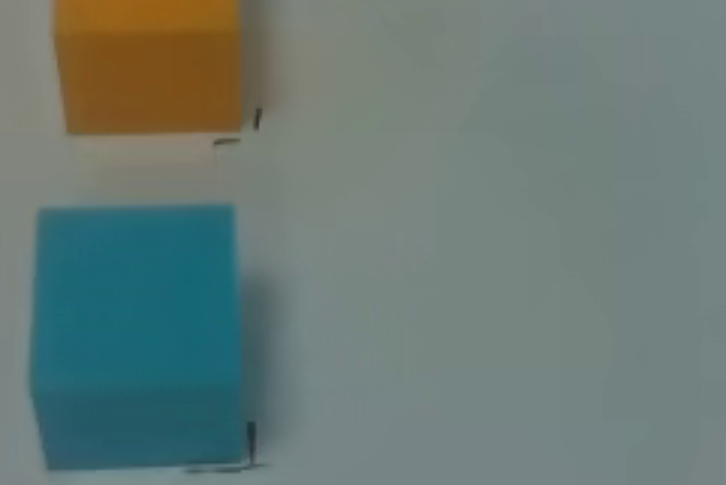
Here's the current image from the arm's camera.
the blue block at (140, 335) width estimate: 4.1 centimetres.
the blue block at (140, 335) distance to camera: 35.5 centimetres.
